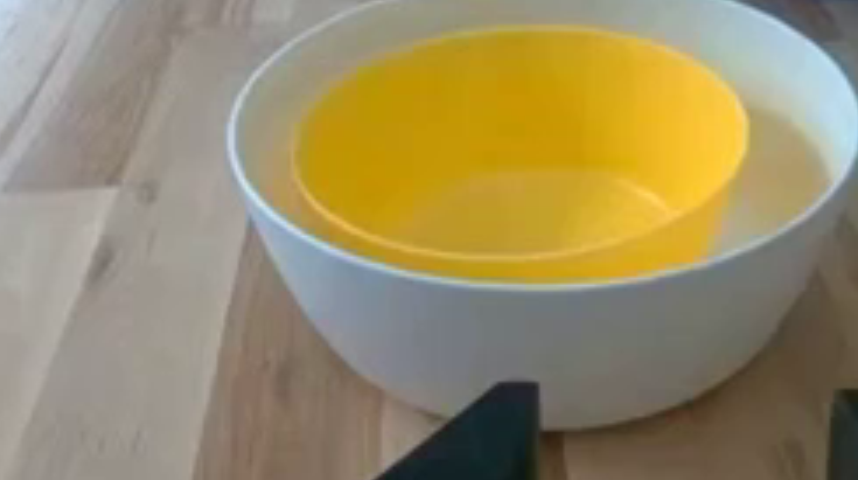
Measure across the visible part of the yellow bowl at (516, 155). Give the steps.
Physical span ≈ 12.3 cm
Opposite edges: (295, 154), (744, 154)
Span in pixels = 744 − 295 = 449 px
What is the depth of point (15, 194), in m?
0.38
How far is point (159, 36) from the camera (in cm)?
47.3
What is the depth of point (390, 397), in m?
0.29
